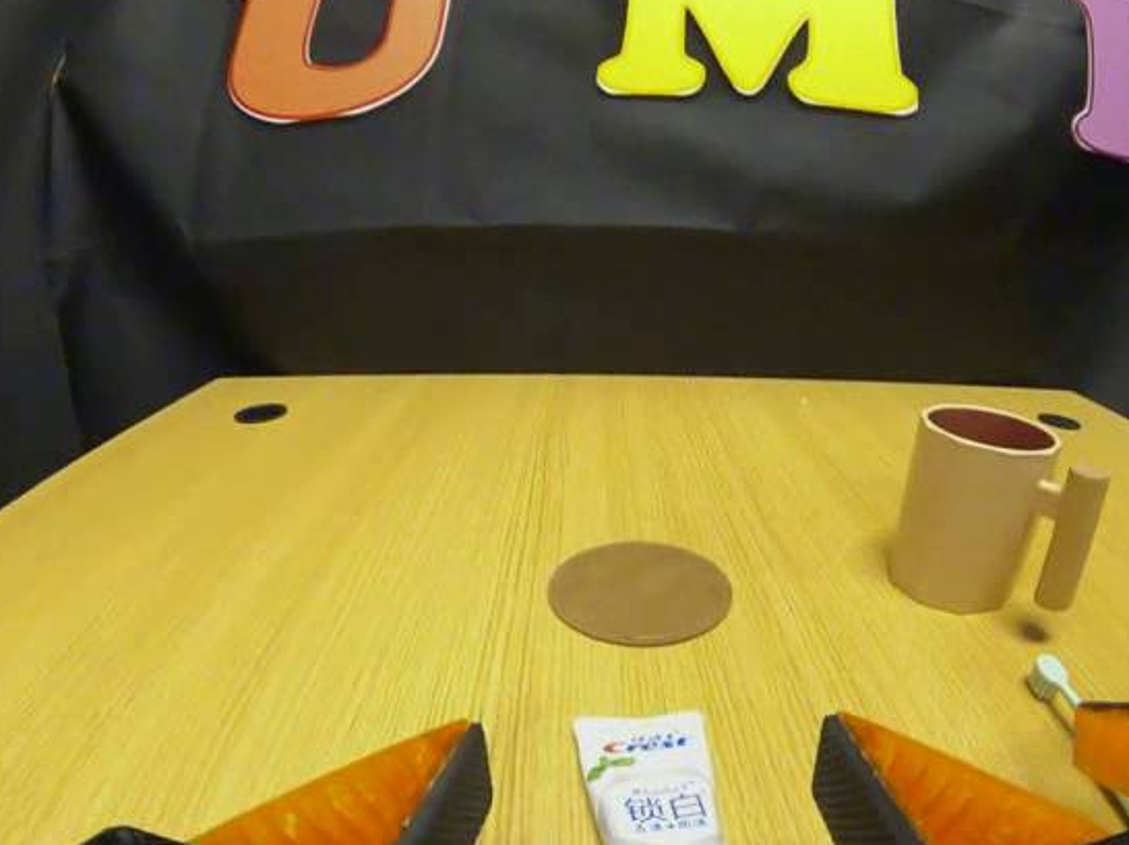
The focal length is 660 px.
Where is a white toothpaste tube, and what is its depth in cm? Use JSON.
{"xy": [650, 773], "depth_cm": 18.9}
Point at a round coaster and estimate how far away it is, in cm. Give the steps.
Position in the image: (639, 591)
Edge pixels: (548, 593), (730, 593)
Apparent span = 730 - 548 = 182 px
Real span ≈ 8.7 cm
Distance from the camera = focal length * real span / apparent span = 660 * 8.7 / 182 = 31.5 cm
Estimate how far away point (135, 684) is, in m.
0.202
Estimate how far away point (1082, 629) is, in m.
0.280
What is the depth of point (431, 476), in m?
0.417
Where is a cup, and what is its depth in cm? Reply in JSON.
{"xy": [981, 488], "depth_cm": 27.0}
